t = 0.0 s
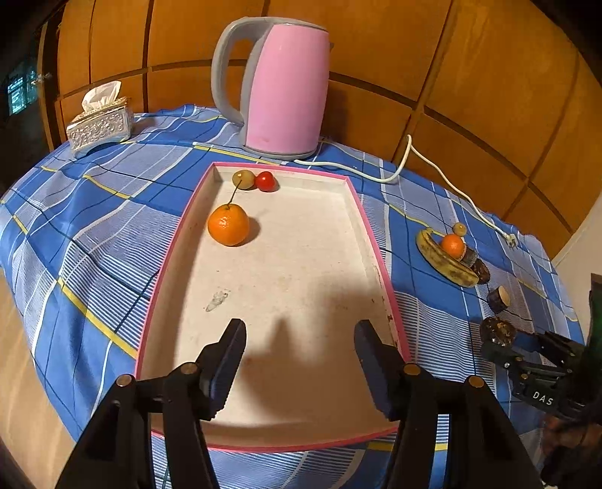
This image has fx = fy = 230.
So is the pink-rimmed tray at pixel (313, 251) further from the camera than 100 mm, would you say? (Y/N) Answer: Y
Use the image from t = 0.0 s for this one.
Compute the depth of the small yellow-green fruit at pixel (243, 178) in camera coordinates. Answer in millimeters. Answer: The depth is 271 mm.
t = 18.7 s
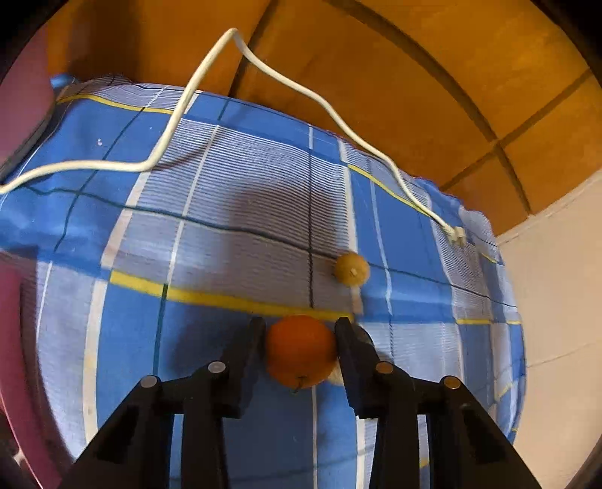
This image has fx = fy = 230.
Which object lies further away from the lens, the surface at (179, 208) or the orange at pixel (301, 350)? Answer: The surface at (179, 208), it's more distant.
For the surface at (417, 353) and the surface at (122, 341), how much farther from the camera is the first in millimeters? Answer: It's 100 mm deeper.
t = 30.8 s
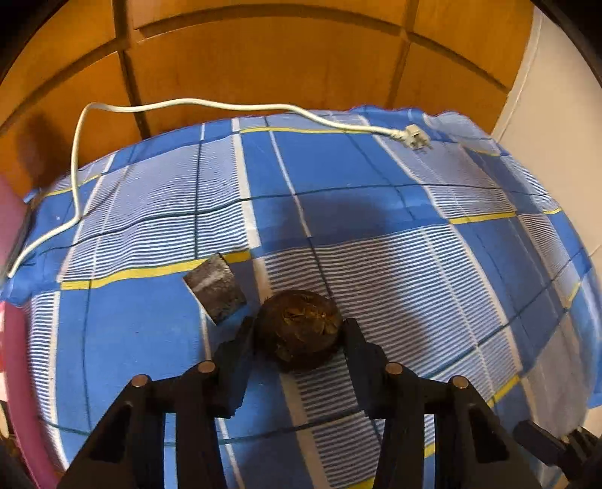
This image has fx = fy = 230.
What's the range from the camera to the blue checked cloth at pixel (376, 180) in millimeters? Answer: I'd estimate 198 mm.
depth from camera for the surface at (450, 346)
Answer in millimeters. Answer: Roughly 122 mm.
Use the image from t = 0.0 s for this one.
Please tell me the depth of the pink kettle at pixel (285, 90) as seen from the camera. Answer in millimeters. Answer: Approximately 264 mm.
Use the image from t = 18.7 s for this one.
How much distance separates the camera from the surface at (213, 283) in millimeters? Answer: Approximately 126 mm.
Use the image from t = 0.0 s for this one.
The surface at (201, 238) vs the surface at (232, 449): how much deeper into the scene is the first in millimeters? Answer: That's about 128 mm.
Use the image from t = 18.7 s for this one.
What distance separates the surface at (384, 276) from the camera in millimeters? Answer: Approximately 197 mm.
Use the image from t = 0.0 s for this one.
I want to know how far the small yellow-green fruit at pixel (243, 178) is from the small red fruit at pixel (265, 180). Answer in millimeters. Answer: Around 27 mm, point to point.
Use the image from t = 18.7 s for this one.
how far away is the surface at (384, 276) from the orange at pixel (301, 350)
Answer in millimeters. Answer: Roughly 124 mm.
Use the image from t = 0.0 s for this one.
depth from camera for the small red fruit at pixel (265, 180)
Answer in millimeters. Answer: Maybe 277 mm.
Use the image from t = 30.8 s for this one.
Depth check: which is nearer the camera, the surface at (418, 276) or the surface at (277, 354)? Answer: The surface at (277, 354) is closest.
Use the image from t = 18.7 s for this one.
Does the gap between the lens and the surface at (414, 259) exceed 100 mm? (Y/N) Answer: Y
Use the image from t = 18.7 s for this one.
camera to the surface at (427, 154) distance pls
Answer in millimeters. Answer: Approximately 293 mm.
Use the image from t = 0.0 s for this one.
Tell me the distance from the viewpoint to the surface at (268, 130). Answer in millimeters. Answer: I'd say 313 mm.
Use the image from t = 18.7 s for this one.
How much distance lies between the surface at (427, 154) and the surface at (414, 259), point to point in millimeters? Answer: roughly 191 mm
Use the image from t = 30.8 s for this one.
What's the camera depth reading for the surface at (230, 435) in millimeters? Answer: I'd estimate 90 mm.
